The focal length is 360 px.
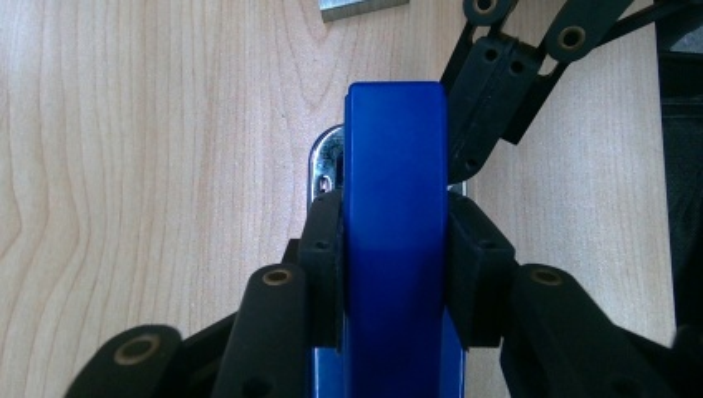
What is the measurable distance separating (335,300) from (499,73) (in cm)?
6.5

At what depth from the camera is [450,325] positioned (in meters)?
0.080

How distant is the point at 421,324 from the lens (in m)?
0.073

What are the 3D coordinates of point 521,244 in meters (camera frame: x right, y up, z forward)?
(0.063, -0.017, 0.133)

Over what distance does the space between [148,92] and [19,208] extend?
70 mm

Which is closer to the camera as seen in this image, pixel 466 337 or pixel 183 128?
pixel 466 337

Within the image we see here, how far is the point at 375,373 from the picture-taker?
7.5 cm

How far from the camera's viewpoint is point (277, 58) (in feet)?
0.480

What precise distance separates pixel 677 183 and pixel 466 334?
20.9cm

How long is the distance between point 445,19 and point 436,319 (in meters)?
0.122

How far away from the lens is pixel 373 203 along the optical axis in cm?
7.4

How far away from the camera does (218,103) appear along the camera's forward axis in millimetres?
145

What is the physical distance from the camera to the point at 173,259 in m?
0.139

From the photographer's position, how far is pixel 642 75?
138 mm

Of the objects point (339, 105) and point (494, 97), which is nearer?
point (494, 97)

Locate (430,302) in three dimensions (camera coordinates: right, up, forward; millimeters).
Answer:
(16, -21, 73)

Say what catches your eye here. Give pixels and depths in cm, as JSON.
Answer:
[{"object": "blue stapler", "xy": [395, 216], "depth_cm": 7.4}, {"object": "desk", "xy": [158, 181], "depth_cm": 14.3}]
